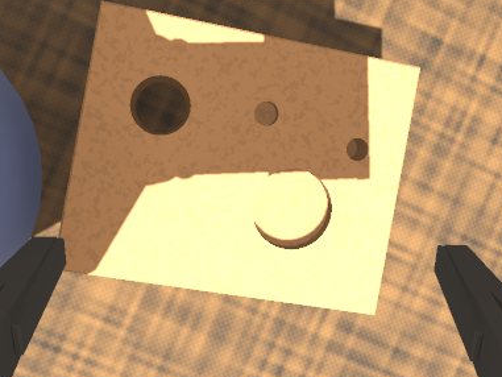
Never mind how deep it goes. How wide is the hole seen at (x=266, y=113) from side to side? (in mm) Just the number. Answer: 6
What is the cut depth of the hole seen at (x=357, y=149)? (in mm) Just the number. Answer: 10
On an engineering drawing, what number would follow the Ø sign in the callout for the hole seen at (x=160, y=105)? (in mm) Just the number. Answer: 14
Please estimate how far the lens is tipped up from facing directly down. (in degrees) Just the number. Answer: 9
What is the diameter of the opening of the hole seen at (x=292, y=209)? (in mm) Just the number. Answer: 20
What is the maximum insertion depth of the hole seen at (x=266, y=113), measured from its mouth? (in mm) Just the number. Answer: 4
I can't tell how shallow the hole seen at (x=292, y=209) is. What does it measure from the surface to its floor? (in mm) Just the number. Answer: 5
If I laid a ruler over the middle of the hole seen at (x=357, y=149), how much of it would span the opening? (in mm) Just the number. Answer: 6
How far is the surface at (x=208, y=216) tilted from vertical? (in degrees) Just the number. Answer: 90
